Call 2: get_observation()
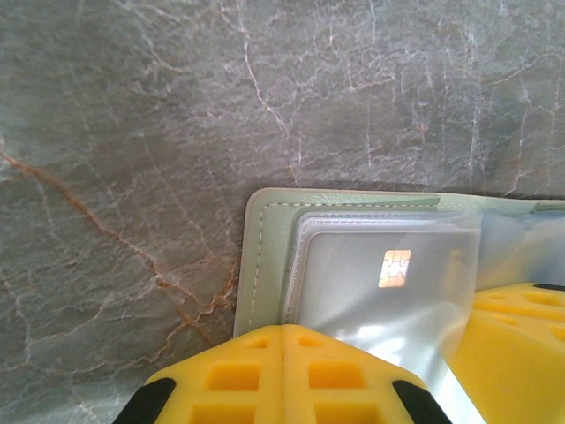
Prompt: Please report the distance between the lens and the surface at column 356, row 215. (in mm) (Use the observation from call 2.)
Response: 91mm

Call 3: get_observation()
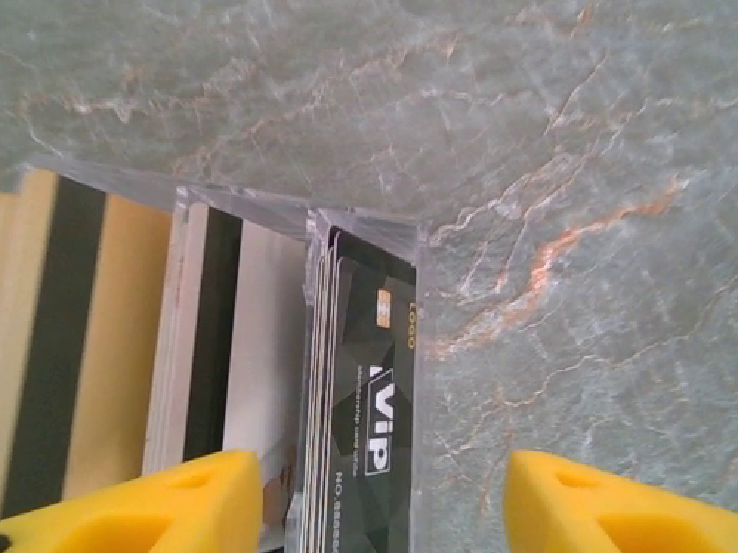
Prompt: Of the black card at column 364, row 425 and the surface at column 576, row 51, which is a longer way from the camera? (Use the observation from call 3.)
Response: the surface at column 576, row 51

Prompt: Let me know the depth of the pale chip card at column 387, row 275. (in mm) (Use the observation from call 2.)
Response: 97mm

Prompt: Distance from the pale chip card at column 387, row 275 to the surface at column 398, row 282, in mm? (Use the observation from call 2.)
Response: 5mm

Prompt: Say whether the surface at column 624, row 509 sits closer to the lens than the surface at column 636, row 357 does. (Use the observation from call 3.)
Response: yep

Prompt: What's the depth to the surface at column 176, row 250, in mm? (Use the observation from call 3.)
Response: 138mm

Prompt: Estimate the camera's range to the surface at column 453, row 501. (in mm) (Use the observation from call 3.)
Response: 199mm

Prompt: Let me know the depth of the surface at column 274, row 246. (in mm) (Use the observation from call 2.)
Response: 86mm

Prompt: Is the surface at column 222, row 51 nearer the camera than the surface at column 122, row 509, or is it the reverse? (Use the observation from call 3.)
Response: the surface at column 122, row 509

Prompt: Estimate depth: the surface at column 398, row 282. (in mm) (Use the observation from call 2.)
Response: 98mm

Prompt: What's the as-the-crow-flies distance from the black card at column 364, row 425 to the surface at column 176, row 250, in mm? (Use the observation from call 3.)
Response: 69mm

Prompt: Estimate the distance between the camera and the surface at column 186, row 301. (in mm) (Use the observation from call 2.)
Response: 83mm

